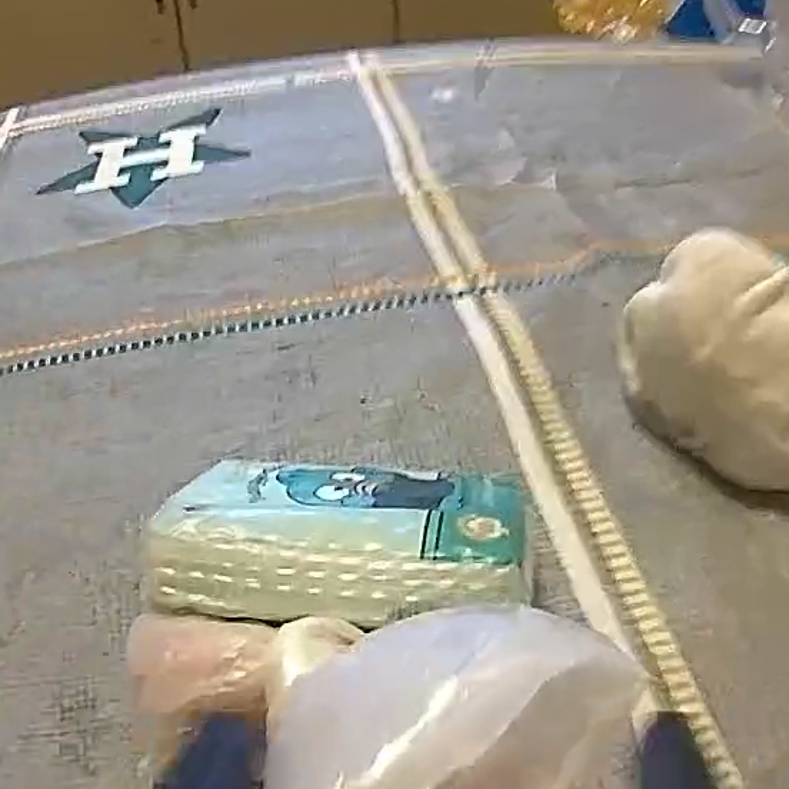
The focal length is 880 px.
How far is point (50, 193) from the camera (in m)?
0.360
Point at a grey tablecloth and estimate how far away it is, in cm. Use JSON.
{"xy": [25, 442], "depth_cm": 24.0}
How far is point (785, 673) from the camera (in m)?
0.183
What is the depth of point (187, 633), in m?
0.158
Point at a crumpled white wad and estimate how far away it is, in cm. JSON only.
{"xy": [739, 370], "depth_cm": 20.0}
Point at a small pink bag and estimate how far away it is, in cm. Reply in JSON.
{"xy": [203, 663], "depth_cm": 15.1}
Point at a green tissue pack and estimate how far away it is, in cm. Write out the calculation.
Location: (339, 535)
Endpoints: (143, 538), (530, 553)
Apparent size = sqrt((530 - 143)^2 + (553 - 538)^2) = 387 px
Real size: about 7.6 cm
Distance from the camera = focal length * real size / apparent size = 880 * 7.6 / 387 = 17.3 cm
